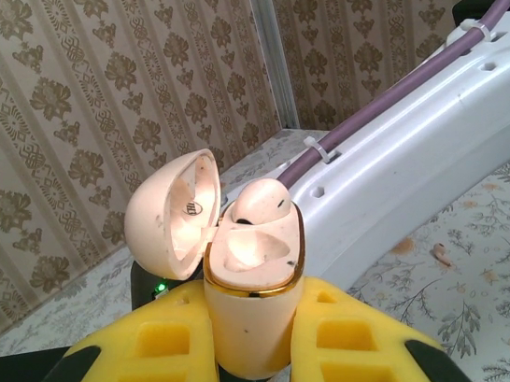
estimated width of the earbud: 0.015 m
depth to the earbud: 0.096 m
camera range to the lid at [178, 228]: 0.088 m
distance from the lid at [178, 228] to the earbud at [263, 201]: 0.023 m
